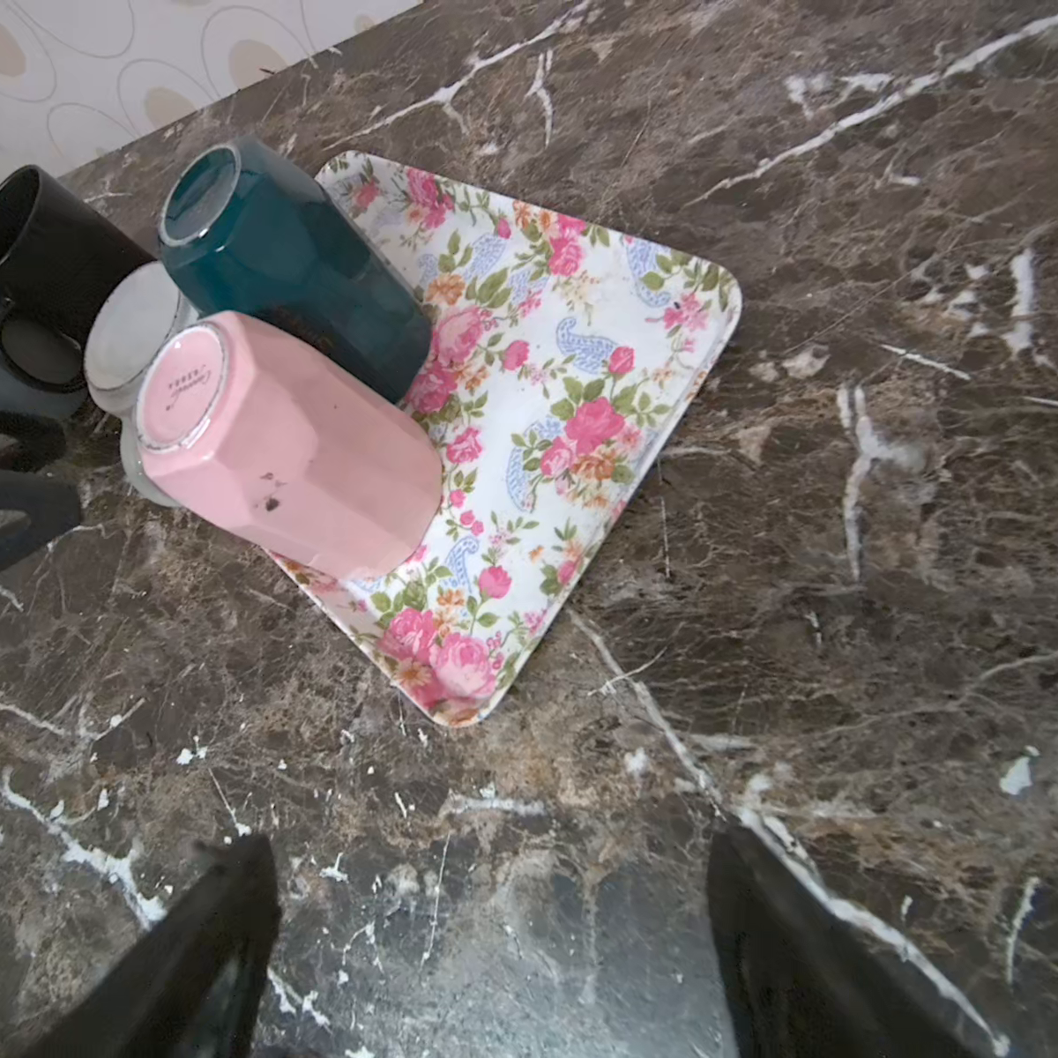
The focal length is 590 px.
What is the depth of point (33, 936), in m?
0.322
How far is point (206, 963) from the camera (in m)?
0.071
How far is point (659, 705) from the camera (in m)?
0.223
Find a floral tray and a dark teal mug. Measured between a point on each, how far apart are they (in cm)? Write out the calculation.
Floral tray: pixel (581, 321), depth ≈ 28.4 cm
Dark teal mug: pixel (264, 251), depth ≈ 23.8 cm
Difference across the image ≈ 13.5 cm
Depth difference = 28.4 - 23.8 = 4.6 cm
Total distance = √(difference across the image² + depth difference²) = √(13.5² + 4.6²) = 14.3 cm
